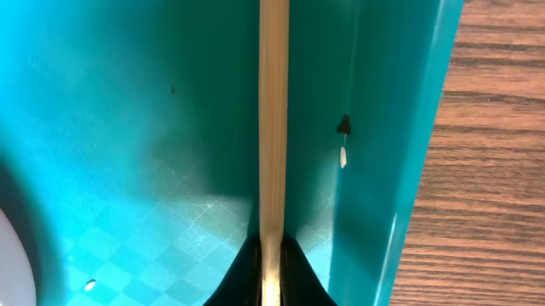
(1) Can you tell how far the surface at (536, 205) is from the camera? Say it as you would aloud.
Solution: Nine centimetres.
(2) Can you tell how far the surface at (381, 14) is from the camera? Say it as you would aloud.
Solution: Six centimetres.
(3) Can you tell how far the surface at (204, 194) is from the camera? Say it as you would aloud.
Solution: Nine centimetres.
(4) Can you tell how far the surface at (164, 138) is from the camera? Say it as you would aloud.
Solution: Eight centimetres.
